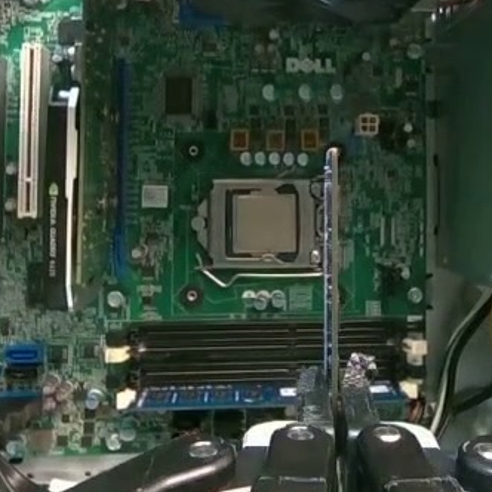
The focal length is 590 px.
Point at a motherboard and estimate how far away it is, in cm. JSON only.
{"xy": [138, 289], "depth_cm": 30.3}
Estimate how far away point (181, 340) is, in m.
0.299
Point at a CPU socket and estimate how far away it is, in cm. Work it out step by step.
Location: (257, 223)
Edge pixels: (194, 224), (314, 224)
Size in pixels = 314 - 194 = 120 px
Physical size ≈ 6.2 cm
Depth = focal length * physical size / size in pixels = 590 * 6.2 / 120 = 30.5 cm
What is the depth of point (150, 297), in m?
0.303
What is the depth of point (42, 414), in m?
0.295
